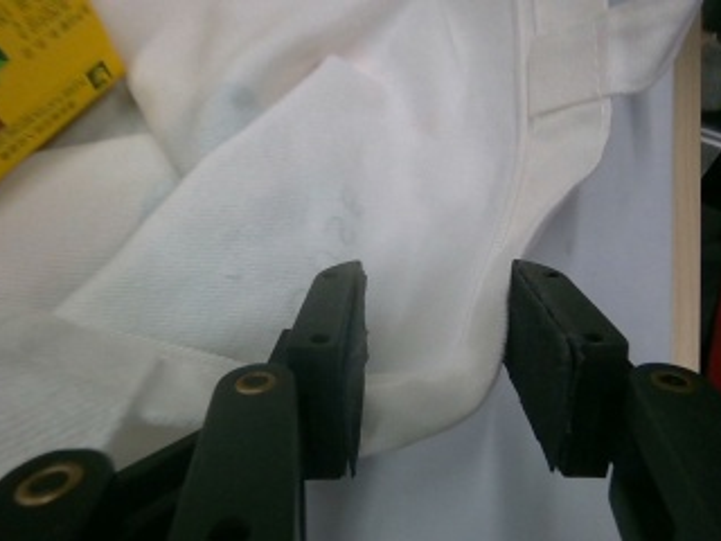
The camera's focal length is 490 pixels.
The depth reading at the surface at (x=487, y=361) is 95 mm.
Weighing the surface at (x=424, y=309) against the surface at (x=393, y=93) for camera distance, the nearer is the surface at (x=424, y=309).
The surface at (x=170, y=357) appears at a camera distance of 94 mm.
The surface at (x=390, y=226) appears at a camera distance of 143 mm.
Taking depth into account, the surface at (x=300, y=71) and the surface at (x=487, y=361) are 108 mm apart.
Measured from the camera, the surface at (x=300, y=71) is 154 mm away.
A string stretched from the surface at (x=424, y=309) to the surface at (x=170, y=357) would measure 62 mm.
